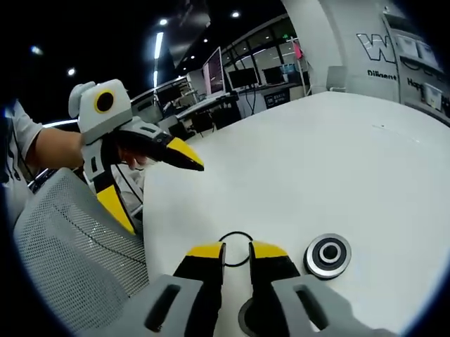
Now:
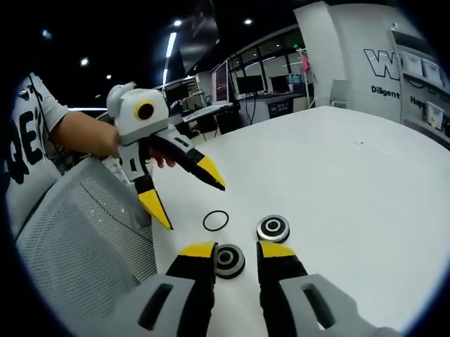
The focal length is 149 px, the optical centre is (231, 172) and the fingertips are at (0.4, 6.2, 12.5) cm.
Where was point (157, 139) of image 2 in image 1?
[122, 133]
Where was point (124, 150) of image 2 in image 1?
[86, 150]
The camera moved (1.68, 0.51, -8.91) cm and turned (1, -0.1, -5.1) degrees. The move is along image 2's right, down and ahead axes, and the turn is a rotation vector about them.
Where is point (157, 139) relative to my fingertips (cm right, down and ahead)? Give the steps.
Match in image 1: (122, 133)
Lens distortion: too large to triangulate
Depth ≈ 19.3 cm
Right of the camera ≈ -10.7 cm
Down from the camera ≈ -4.8 cm
From the fingertips = (right, down, depth) - fingertips = (-10.7, -4.8, 19.3) - (0.4, 6.2, 12.5) = (-11.1, -11.0, 6.8) cm
Would closing now pinch that exact spot? no
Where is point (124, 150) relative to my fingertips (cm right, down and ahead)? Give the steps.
Match in image 1: (86, 150)
Lens distortion: too large to triangulate
Depth ≈ 16.1 cm
Right of the camera ≈ -14.3 cm
Down from the camera ≈ -3.0 cm
From the fingertips = (right, down, depth) - fingertips = (-14.3, -3.0, 16.1) - (0.4, 6.2, 12.5) = (-14.7, -9.2, 3.6) cm
Would closing now pinch that exact spot? no
